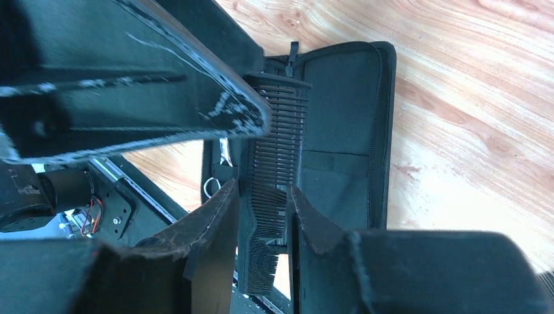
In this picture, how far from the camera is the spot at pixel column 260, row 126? Around 4.0 in.
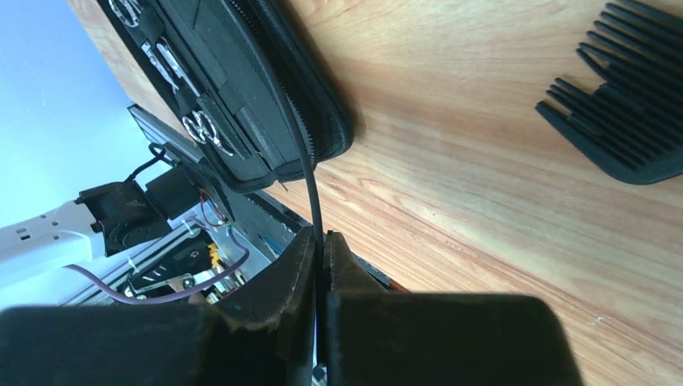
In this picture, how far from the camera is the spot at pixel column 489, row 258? Around 5.7 in.
